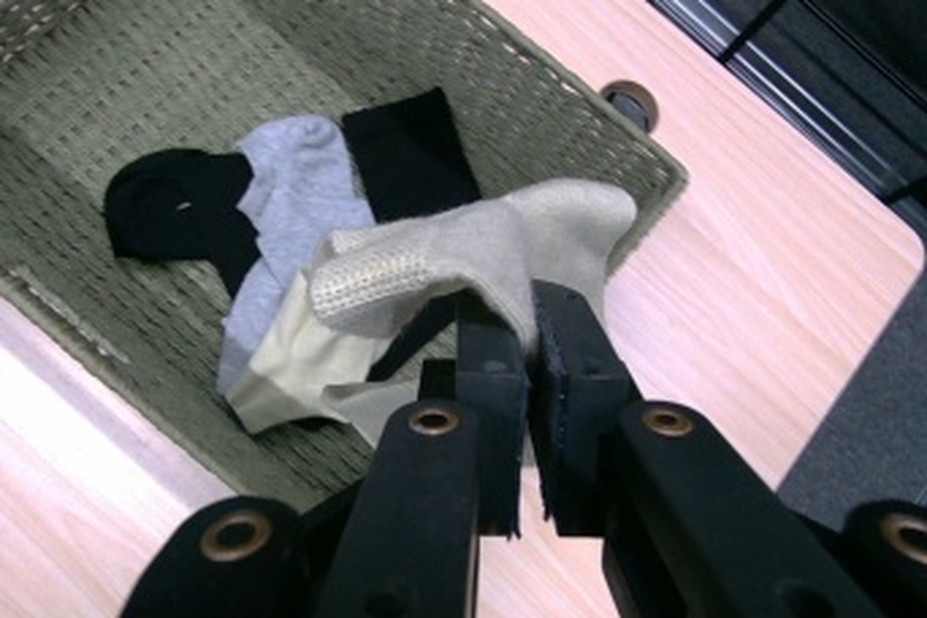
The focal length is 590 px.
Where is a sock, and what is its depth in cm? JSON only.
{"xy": [172, 218], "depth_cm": 36.9}
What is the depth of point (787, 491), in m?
1.058
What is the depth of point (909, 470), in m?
1.096
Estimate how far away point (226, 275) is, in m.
0.369
